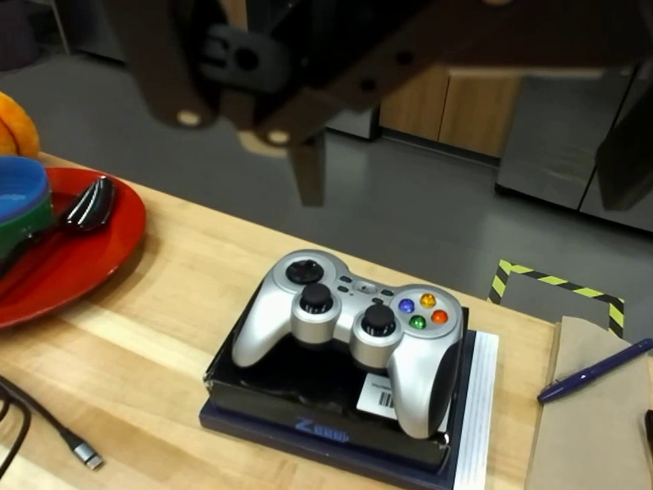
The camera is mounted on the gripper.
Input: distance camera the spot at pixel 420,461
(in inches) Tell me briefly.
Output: Roughly 11.7 inches.
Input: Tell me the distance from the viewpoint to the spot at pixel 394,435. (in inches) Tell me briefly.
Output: Roughly 11.5 inches.
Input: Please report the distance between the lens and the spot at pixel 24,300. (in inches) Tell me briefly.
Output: Approximately 16.0 inches.
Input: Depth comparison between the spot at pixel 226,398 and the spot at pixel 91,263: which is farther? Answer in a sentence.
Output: I'd go with the spot at pixel 91,263.
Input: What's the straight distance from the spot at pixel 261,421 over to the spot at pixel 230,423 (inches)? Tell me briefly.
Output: approx 0.8 inches
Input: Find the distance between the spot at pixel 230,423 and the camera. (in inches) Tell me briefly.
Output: Roughly 12.8 inches.
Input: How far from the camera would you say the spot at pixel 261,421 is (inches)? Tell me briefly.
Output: Roughly 12.7 inches.
